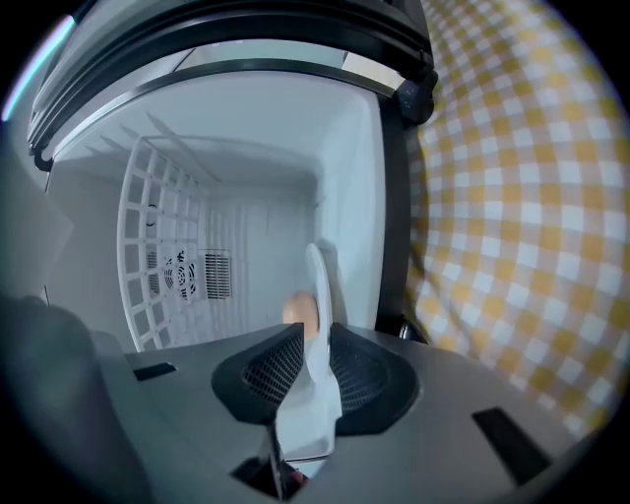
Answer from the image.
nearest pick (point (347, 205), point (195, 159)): Point (347, 205).
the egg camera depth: 153 mm.
